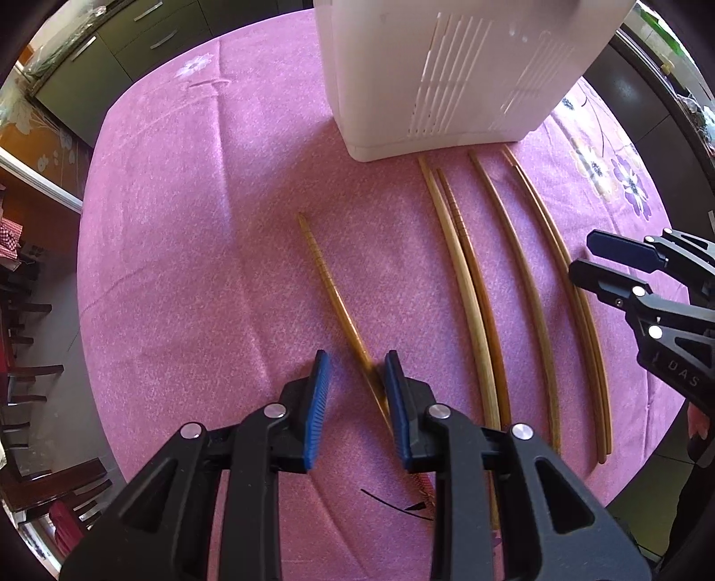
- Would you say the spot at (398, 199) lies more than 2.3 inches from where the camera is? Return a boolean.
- True
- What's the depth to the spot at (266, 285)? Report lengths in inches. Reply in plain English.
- 5.3 inches from the camera.
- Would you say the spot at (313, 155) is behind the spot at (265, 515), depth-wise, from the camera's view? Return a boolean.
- True
